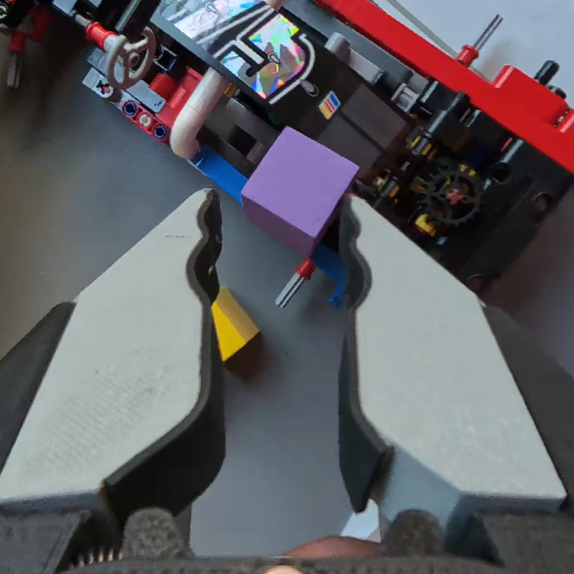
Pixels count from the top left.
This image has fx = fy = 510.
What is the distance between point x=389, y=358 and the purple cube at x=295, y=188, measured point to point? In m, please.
0.071 m.
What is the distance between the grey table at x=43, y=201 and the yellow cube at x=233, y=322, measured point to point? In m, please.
0.112 m.
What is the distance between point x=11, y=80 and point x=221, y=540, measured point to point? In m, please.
0.222 m.
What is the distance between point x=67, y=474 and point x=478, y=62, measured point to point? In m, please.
0.198 m.
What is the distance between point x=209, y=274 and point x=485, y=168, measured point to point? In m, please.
0.098 m.
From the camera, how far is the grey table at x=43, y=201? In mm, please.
234 mm.
